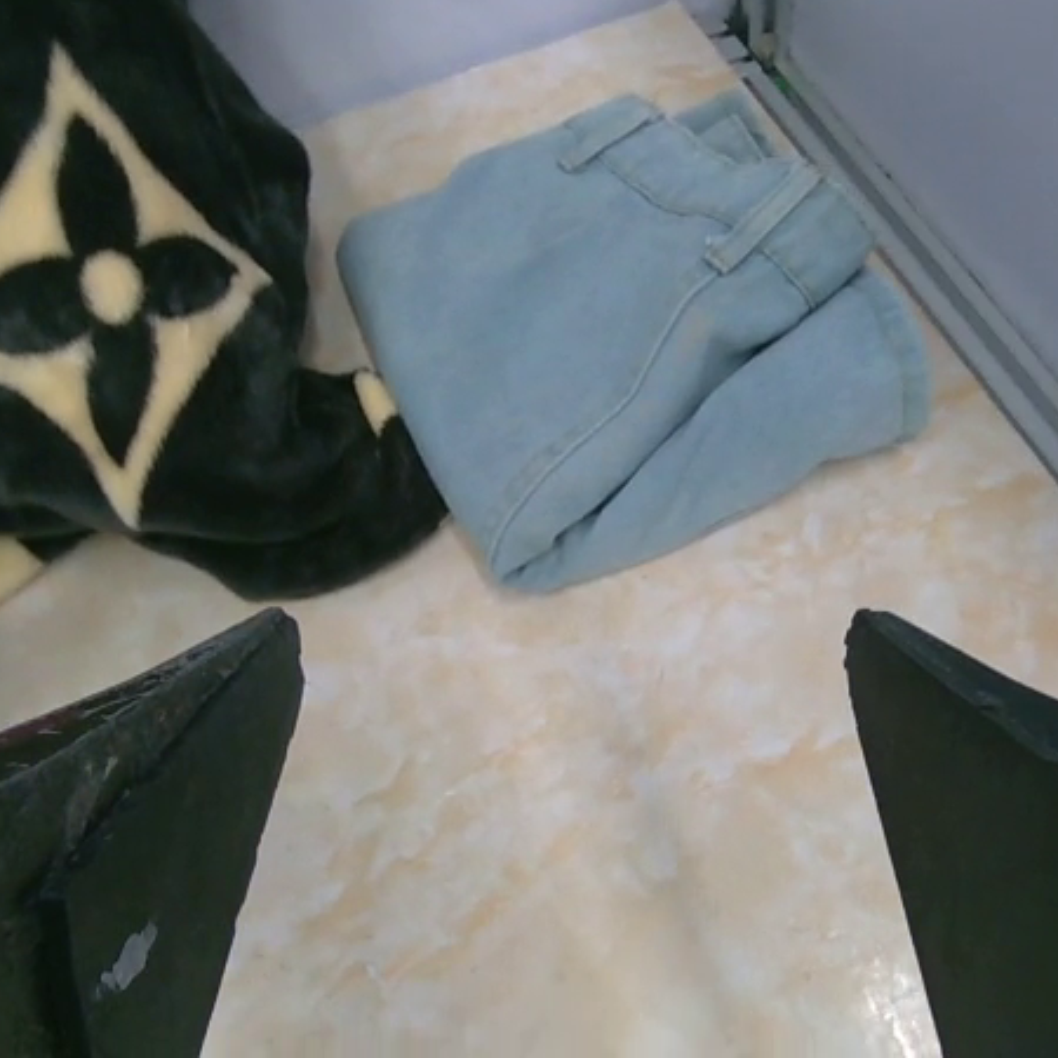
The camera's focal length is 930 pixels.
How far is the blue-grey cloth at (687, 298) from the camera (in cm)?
38.2
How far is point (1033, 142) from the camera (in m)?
0.412
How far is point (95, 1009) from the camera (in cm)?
8.7
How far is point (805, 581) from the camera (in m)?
0.365
